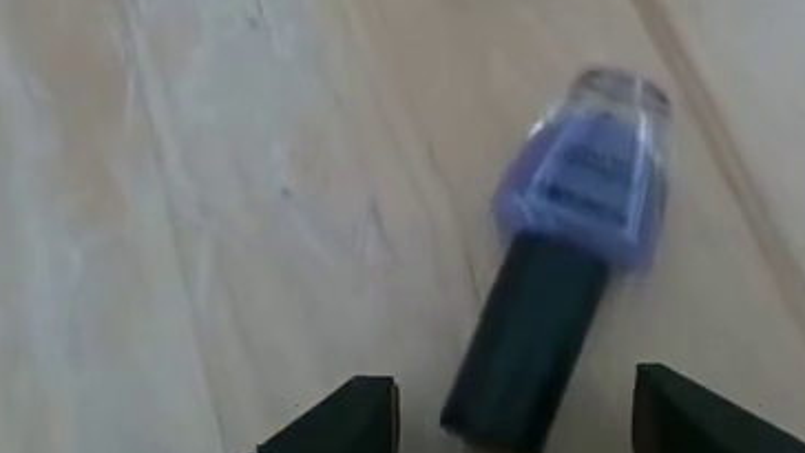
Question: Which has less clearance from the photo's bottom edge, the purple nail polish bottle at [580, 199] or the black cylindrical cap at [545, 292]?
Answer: the black cylindrical cap

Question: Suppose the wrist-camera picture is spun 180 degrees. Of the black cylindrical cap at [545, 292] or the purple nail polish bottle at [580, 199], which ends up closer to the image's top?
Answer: the black cylindrical cap

